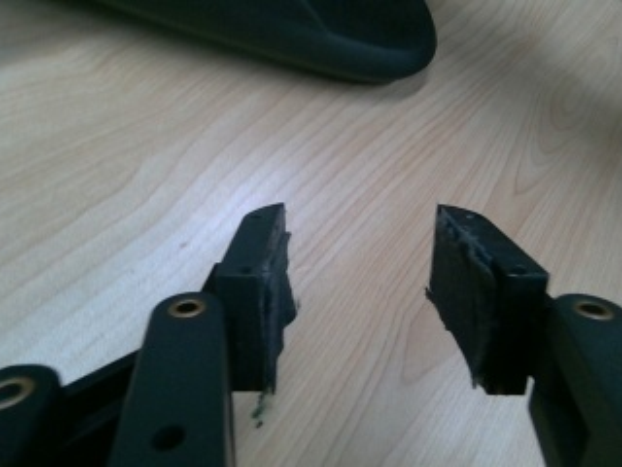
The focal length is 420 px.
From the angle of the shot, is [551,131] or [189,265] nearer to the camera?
[189,265]

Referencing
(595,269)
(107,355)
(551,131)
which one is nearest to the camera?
(107,355)

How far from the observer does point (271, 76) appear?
0.208 meters

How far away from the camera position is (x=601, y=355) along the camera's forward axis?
6.0 centimetres

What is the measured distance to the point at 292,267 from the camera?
16.5 cm

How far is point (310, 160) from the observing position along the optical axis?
7.53 inches

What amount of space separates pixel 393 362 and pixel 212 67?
154 millimetres

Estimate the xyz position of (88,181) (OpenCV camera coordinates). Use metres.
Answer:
(-0.081, -0.019, 0.155)

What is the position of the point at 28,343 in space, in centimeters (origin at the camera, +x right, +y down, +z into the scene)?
(-8.4, 3.3, 12.6)

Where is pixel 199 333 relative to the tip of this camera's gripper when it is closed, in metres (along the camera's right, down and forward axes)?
(-0.030, 0.014, -0.044)

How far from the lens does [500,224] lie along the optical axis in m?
0.211

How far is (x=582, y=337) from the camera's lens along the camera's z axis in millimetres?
63

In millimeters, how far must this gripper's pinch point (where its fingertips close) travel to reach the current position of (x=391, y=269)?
72

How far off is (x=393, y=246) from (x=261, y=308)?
0.381ft

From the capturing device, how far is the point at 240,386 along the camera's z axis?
3.16 inches

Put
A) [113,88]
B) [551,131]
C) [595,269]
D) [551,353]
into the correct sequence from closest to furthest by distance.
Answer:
[551,353] → [113,88] → [595,269] → [551,131]

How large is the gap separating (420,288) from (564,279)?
86mm

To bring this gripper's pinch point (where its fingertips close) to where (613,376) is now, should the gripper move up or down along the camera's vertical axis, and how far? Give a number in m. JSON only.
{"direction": "down", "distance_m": 0.017}

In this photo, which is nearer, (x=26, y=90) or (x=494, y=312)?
(x=494, y=312)

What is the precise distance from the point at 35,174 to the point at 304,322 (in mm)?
109

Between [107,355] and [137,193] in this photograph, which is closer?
[107,355]

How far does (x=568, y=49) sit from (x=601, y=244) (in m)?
0.178

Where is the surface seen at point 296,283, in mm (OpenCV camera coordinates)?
(-5, 19, 162)

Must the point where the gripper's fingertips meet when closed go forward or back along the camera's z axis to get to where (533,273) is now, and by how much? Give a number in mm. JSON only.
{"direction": "back", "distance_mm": 38}

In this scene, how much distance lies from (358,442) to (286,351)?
0.039m

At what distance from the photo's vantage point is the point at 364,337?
160mm

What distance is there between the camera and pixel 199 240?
158 mm
